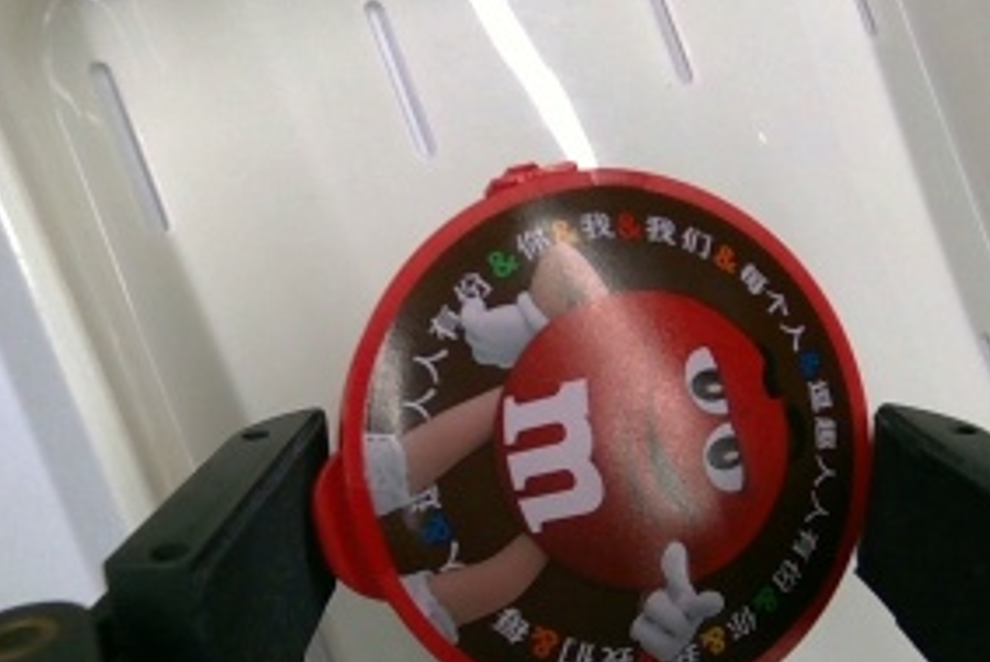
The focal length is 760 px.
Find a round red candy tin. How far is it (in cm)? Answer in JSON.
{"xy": [589, 495], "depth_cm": 8.0}
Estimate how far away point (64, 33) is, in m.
0.145
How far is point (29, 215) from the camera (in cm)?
10.9
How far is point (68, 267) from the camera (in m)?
0.114
